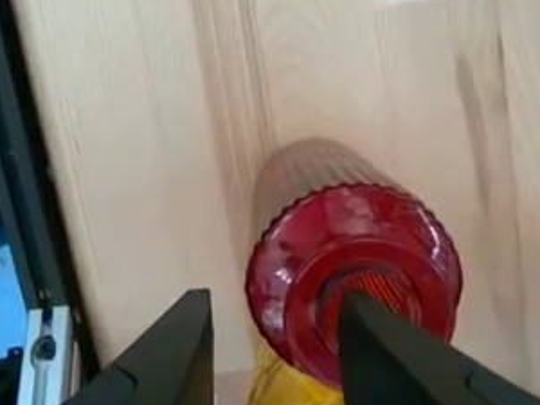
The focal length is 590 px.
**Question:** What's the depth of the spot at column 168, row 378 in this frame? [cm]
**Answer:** 7

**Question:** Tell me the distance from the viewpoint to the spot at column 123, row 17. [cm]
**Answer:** 23

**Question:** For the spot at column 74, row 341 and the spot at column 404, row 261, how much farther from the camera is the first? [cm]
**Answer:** 13

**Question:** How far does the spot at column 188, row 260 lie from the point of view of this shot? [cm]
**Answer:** 25

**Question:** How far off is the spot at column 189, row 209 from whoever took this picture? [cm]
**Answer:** 25

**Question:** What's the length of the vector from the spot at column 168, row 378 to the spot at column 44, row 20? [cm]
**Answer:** 21

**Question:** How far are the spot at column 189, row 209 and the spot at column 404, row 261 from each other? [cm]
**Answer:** 14

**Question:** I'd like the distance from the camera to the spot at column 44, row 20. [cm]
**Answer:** 24

